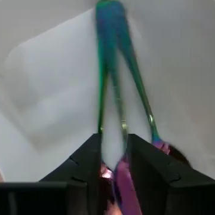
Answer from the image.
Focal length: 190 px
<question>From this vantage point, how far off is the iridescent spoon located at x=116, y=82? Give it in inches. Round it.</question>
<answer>7 in.</answer>
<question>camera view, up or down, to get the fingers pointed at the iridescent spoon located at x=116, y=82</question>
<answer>Up.</answer>
